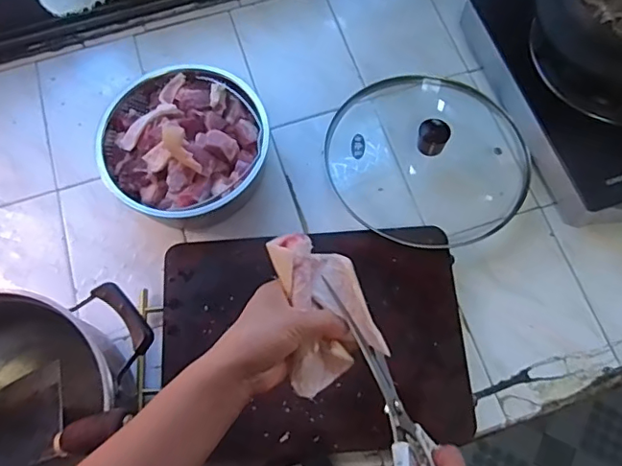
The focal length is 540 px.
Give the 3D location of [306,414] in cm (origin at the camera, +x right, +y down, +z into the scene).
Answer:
(-0.5, 20.1, 59.6)

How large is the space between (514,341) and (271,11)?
58.7 centimetres

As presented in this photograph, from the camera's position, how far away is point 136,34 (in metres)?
0.807

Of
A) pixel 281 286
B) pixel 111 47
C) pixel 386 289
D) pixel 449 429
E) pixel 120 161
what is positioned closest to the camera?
pixel 281 286

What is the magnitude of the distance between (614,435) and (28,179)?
1.300m

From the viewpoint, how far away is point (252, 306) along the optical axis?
43.8 cm

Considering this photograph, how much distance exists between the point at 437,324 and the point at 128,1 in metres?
0.611

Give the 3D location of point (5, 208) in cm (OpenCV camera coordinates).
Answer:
(-40.5, -3.2, 71.2)

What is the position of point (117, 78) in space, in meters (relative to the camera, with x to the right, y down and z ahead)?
(-0.278, -0.223, 0.774)

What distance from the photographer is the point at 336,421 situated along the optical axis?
1.940 feet

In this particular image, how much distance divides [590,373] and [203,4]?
0.722m

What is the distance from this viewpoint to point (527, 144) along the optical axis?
70.9 centimetres

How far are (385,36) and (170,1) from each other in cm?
32.8

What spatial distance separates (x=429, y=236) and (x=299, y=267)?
25.8cm

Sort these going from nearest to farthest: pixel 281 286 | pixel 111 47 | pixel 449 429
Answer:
1. pixel 281 286
2. pixel 449 429
3. pixel 111 47

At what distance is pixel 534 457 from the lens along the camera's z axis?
1221 millimetres

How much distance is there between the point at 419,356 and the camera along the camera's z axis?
1.999 feet

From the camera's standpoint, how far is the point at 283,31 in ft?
2.713

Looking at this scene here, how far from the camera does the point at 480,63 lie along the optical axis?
77.1 centimetres

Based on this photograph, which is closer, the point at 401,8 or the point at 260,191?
the point at 260,191

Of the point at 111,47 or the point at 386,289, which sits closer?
the point at 386,289

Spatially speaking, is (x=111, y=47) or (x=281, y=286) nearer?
(x=281, y=286)

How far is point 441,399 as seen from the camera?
0.590 m
